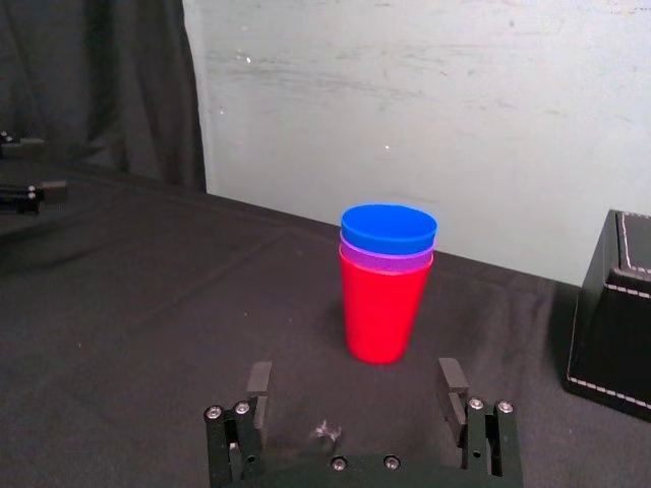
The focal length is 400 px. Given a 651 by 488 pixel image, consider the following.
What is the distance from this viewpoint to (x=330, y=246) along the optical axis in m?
0.46

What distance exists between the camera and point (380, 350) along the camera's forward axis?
284 millimetres

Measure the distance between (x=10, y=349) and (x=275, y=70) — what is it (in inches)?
26.60

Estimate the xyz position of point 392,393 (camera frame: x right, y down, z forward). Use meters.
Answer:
(0.042, 0.096, 0.266)

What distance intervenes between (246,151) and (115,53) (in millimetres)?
313

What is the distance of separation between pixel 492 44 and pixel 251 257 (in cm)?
49.4

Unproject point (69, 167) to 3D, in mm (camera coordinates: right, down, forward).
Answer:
(-464, -149, 709)

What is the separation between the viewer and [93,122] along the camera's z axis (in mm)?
799

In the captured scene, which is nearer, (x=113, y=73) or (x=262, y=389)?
(x=262, y=389)

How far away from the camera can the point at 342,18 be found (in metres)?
0.70

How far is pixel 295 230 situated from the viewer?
1.632 ft

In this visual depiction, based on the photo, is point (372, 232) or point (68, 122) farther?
point (68, 122)

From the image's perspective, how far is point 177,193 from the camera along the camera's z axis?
1.993ft

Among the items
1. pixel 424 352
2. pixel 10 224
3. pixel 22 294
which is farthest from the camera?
pixel 10 224

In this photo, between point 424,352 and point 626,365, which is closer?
point 626,365

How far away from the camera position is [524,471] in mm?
218

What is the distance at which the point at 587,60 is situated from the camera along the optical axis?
22.00 inches

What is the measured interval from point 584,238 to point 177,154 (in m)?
0.82

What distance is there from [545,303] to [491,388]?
13.9cm

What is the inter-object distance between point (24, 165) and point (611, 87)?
0.96 metres

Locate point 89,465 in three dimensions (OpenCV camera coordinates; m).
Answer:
(-0.129, 0.115, 0.213)

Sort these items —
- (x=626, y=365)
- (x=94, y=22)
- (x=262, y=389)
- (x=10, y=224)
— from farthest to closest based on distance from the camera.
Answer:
(x=94, y=22), (x=10, y=224), (x=626, y=365), (x=262, y=389)

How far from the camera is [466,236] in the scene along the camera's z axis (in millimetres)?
737
